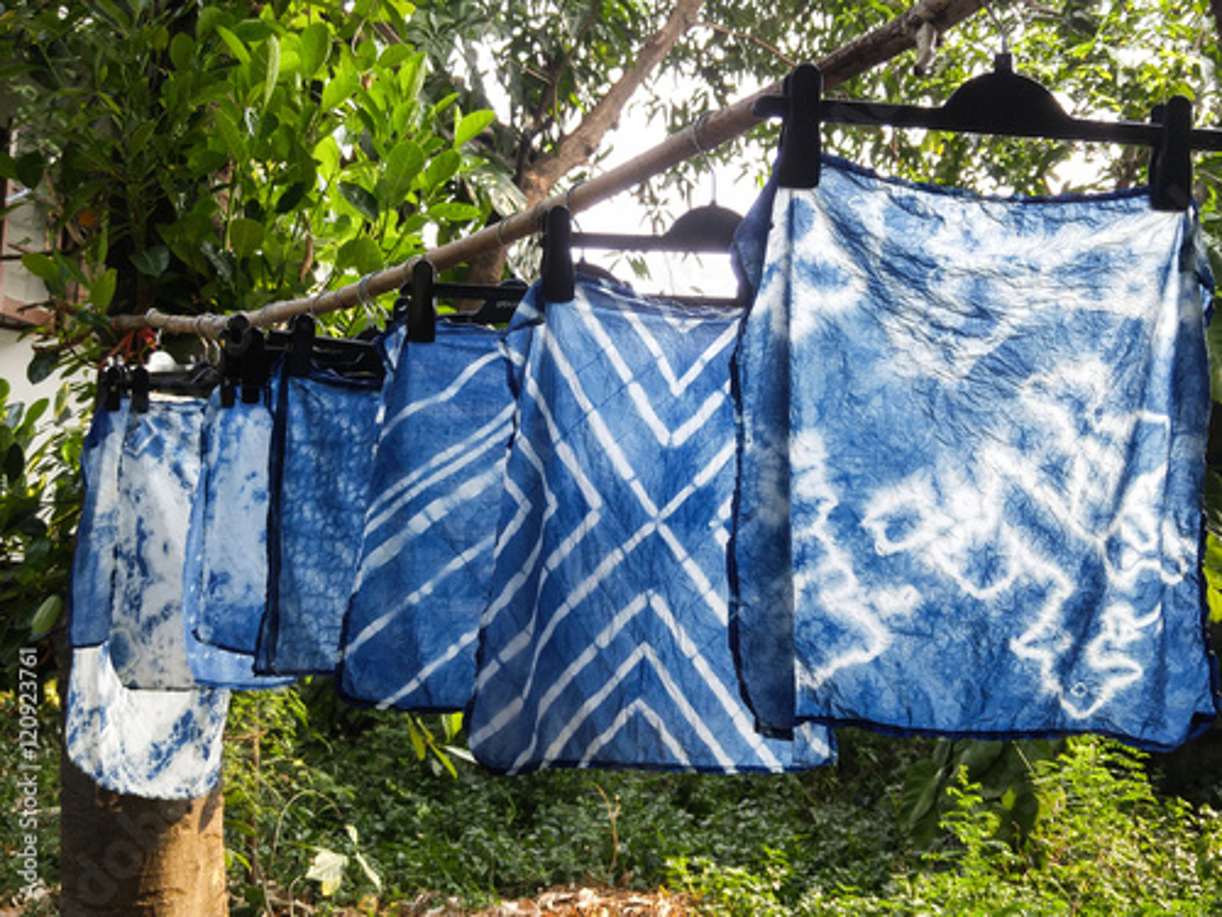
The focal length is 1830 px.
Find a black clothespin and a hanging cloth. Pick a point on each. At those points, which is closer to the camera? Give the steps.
Black clothespin: at (797, 125), depth ~ 131.7 cm
Hanging cloth: at (619, 548), depth ~ 149.4 cm
Compare the depths: 131.7 < 149.4
Closer: black clothespin
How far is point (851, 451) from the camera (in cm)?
134.1
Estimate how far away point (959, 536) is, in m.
1.343
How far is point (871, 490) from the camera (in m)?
1.340
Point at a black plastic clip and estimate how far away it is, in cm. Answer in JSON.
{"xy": [421, 304], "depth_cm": 169.5}
